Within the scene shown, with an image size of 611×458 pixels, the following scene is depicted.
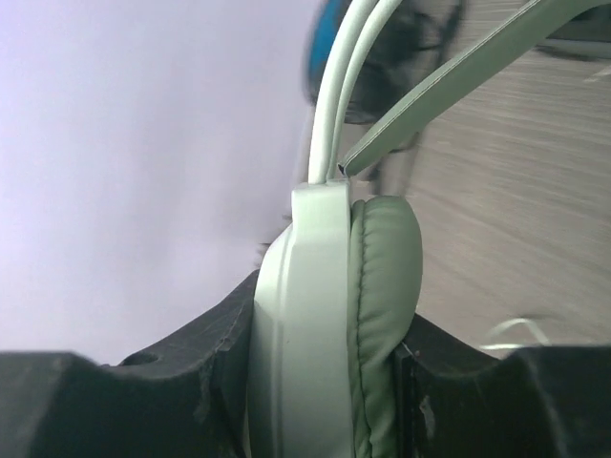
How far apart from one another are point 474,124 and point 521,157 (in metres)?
0.07

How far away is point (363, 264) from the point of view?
9.8 centimetres

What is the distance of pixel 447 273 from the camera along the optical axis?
438mm

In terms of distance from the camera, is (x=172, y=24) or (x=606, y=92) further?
(x=172, y=24)

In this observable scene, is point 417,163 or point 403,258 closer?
point 403,258

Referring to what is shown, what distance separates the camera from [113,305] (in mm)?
750

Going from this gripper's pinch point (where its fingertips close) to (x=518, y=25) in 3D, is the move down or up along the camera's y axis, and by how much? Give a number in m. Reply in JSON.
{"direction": "up", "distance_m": 0.074}

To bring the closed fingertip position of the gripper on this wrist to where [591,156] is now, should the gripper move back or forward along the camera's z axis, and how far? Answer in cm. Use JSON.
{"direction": "forward", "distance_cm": 16.7}

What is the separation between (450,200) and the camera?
437 millimetres

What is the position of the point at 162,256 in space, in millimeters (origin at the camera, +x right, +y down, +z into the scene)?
(-257, 49, 758)

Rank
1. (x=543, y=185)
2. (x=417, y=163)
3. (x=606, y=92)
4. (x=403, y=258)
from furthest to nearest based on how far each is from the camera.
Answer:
(x=417, y=163) > (x=543, y=185) > (x=606, y=92) > (x=403, y=258)

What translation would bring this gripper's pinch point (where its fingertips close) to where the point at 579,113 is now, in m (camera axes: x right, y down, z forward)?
(0.219, -0.114, 0.175)

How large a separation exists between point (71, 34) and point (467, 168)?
1.775 feet

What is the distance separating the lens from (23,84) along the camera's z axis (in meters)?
0.57

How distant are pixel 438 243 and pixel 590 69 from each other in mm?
211

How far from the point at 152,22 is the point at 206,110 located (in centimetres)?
14.5

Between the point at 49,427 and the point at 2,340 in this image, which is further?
the point at 2,340

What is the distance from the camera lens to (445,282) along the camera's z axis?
17.28 inches

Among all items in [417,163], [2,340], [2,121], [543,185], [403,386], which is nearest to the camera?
[403,386]

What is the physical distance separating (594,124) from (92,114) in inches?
24.57

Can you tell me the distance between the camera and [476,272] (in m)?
0.41

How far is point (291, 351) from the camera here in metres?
0.09

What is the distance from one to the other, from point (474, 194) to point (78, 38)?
1.815 ft

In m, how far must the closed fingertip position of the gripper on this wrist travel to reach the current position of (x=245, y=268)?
0.72

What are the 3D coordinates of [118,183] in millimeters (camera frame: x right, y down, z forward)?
(-297, -72, 673)

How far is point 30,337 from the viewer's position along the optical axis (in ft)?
2.30

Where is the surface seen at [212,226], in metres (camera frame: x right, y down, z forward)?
(-0.172, -0.004, 0.780)
